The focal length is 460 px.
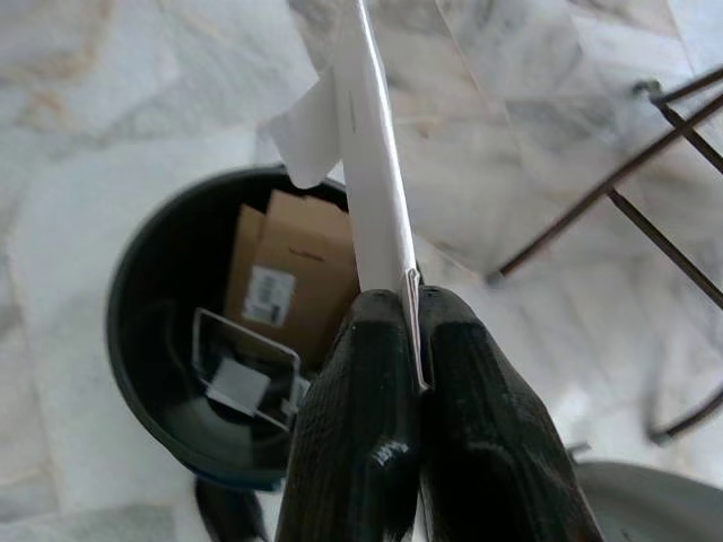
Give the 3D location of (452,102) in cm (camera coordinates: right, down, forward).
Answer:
(17.1, -32.9, 88.5)

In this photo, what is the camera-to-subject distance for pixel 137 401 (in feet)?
1.22

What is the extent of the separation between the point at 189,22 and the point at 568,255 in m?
0.81

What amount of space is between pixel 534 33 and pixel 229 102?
2.216ft

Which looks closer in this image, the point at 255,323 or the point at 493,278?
the point at 255,323

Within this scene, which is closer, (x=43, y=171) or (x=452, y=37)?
(x=43, y=171)

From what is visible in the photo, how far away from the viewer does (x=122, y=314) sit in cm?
38.2

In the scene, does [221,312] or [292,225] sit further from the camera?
[221,312]

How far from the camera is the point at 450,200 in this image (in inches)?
32.73

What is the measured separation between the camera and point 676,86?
105.6 cm

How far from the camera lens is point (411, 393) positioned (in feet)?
0.20

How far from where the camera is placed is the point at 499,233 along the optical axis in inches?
33.02

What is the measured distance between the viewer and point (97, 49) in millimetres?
765

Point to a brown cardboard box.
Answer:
[288, 265]

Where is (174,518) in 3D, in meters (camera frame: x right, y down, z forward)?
(-0.250, 0.326, 0.602)

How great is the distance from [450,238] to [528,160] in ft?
0.81

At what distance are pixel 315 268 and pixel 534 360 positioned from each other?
0.47 meters

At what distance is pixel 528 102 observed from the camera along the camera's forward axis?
0.93 metres
